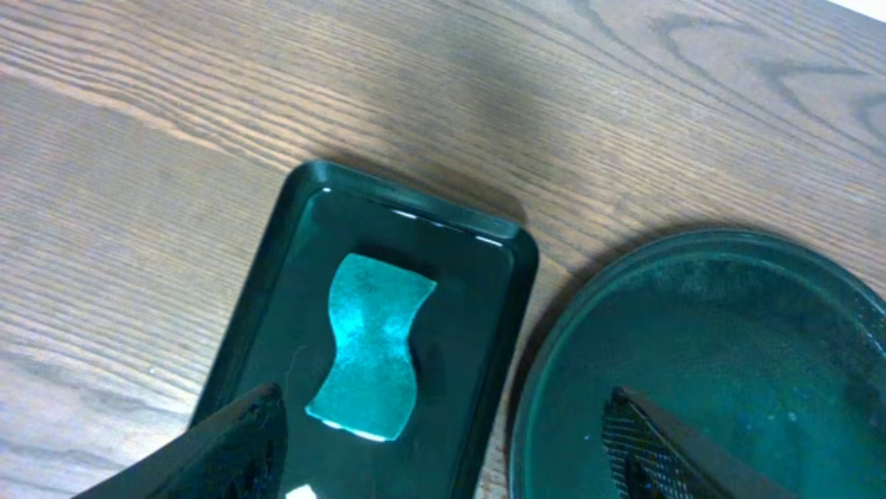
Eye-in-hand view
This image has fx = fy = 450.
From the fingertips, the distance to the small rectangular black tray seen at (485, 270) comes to 261 mm.
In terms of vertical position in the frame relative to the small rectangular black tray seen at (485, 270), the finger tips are further down.
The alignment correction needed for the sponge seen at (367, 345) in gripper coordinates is 53 mm left and 122 mm down.
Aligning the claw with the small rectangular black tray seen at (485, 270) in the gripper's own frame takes 31 mm right and 99 mm down.
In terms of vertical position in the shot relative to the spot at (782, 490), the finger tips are further up.
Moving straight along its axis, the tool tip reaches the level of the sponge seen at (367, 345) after 176 mm.
